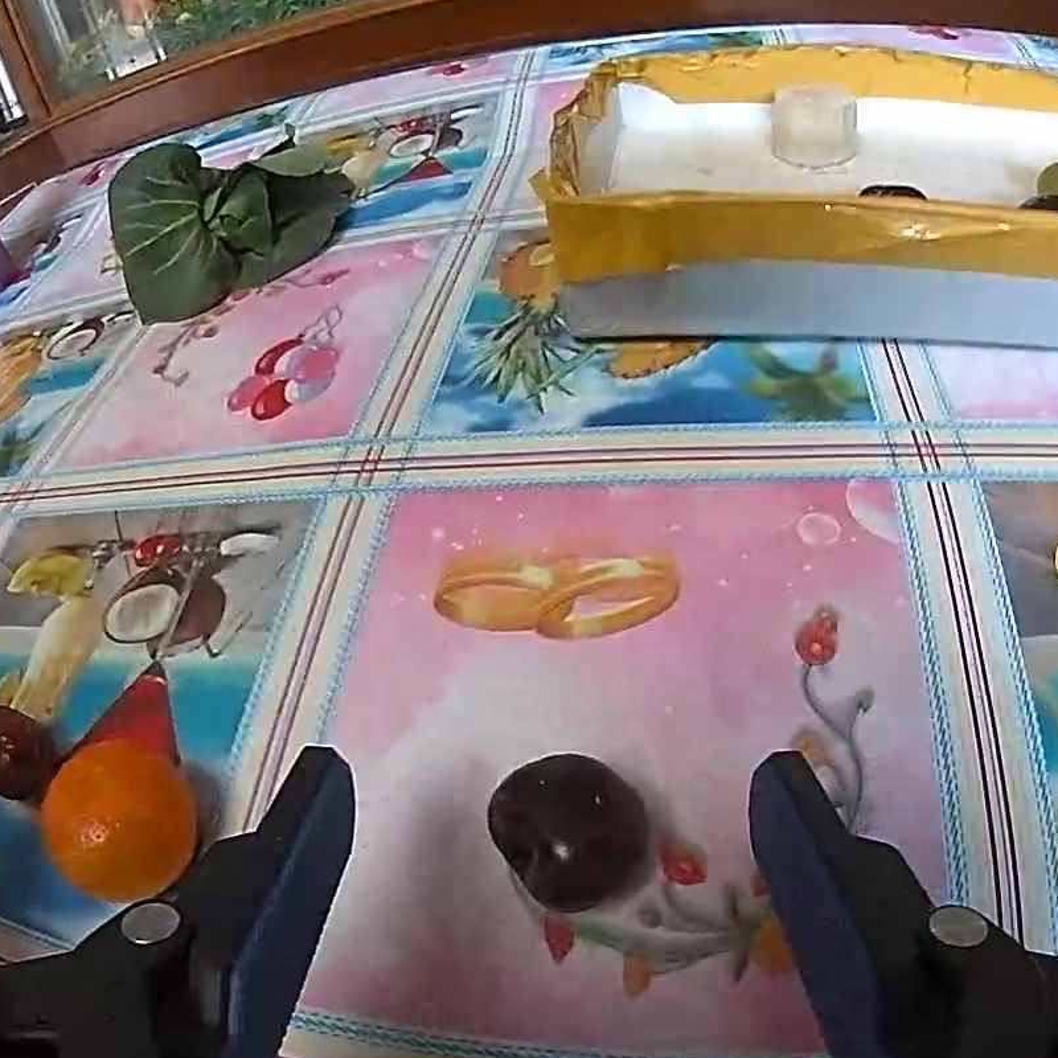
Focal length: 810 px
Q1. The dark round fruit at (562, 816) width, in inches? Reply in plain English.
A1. It's about 0.9 inches across.

